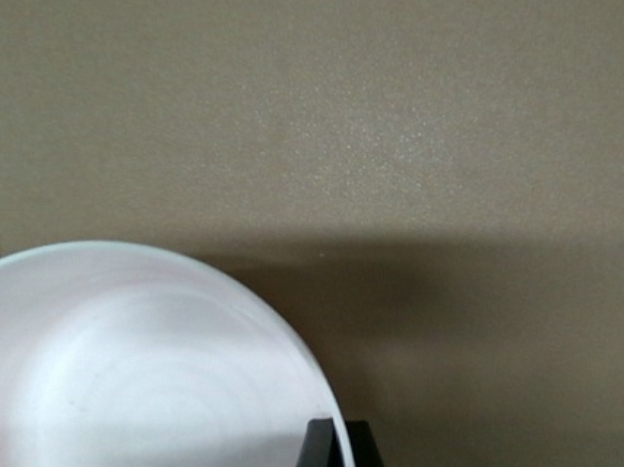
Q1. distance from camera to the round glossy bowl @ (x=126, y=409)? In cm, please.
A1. 18.4

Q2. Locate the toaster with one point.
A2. toaster not found

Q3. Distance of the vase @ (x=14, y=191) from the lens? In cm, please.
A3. can't see any vase

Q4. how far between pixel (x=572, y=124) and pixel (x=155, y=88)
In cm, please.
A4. 12.1

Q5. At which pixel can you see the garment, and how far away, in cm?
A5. not in the image

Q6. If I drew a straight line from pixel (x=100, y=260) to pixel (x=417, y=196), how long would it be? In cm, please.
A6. 8.7

